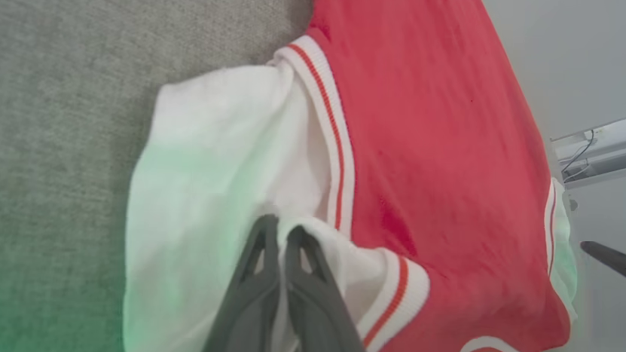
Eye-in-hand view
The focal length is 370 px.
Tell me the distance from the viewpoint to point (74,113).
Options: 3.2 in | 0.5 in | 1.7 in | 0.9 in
3.2 in
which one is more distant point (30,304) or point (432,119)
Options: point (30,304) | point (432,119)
point (432,119)
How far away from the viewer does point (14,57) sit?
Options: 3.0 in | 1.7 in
3.0 in
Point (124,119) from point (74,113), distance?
0.5 in.
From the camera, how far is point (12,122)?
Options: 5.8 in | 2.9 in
2.9 in
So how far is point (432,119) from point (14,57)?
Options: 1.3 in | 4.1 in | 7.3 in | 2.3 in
7.3 in
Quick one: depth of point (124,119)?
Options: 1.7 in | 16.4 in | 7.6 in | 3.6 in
3.6 in
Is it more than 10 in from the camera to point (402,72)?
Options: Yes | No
No
